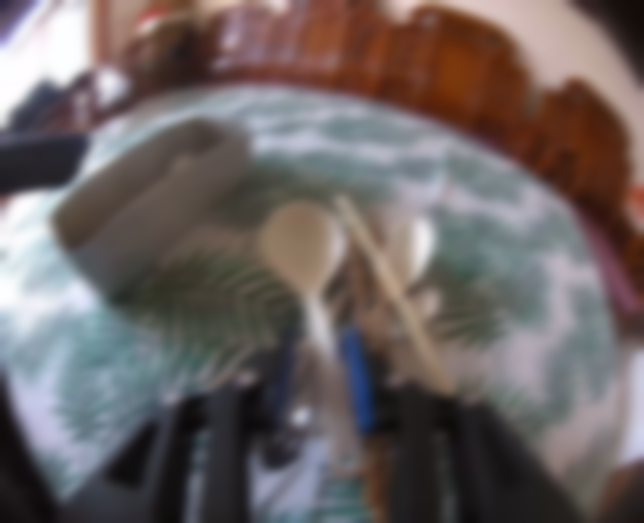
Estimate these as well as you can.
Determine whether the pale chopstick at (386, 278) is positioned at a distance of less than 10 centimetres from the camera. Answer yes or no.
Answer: No.
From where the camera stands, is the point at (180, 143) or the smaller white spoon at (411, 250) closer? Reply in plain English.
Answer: Between the point at (180, 143) and the smaller white spoon at (411, 250), the one that comes first in depth is the smaller white spoon at (411, 250).
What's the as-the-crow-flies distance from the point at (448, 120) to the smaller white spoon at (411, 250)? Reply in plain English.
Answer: Going straight from the point at (448, 120) to the smaller white spoon at (411, 250) covers 108.7 centimetres.
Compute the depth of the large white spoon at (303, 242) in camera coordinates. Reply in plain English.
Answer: The estimated depth of the large white spoon at (303, 242) from the camera is 15.9 centimetres.
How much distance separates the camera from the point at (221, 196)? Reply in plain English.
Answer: The z-distance from the camera to the point at (221, 196) is 20.5 centimetres.
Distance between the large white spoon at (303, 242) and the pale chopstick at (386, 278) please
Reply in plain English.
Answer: As the crow flies, the large white spoon at (303, 242) to the pale chopstick at (386, 278) is 5.8 centimetres.
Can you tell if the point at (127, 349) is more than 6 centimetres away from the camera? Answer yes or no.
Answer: Yes.
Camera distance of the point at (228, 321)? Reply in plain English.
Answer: The point at (228, 321) lies at roughly 13.9 centimetres from the camera.
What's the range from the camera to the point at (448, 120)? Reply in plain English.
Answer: The distance between the lens and the point at (448, 120) is 85.0 centimetres.
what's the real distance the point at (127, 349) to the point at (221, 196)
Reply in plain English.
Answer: The actual distance between the point at (127, 349) and the point at (221, 196) is close to 15.1 centimetres.
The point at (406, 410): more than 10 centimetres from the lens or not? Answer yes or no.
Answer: No.
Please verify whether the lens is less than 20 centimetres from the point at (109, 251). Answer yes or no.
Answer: Yes.
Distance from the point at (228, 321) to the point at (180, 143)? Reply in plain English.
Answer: The vector from the point at (180, 143) to the point at (228, 321) has a length of 23.3 centimetres.
